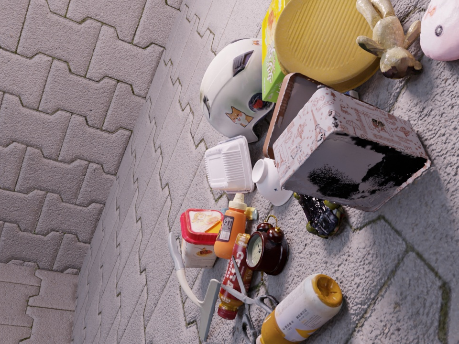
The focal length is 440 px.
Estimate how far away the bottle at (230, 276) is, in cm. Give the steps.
Edge pixels: (249, 234), (225, 318)
Physical size parallel to the image plane: about 18.4 cm
Size in pixels = sqrt((249 - 225)^2 + (318 - 234)^2) = 87 px
Depth = focal length * physical size / size in pixels = 440 * 18.4 / 87 = 93.1 cm
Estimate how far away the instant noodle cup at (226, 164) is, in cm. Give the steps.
Edge pixels: (233, 137), (233, 193)
Physical size parallel to the image plane: about 13.8 cm
Size in pixels = 193 - 137 = 56 px
Depth = focal length * physical size / size in pixels = 440 * 13.8 / 56 = 108.4 cm
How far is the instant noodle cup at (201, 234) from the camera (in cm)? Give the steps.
Edge pixels: (200, 208), (200, 268)
Physical size parallel to the image plane: about 14.9 cm
Size in pixels = 268 - 208 = 60 px
Depth = focal length * physical size / size in pixels = 440 * 14.9 / 60 = 109.3 cm
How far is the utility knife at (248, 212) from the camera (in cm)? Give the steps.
Edge pixels: (221, 212), (258, 212)
Physical size parallel to the image plane: about 9.0 cm
Size in pixels = 258 - 221 = 37 px
Depth = focal length * physical size / size in pixels = 440 * 9.0 / 37 = 107.0 cm
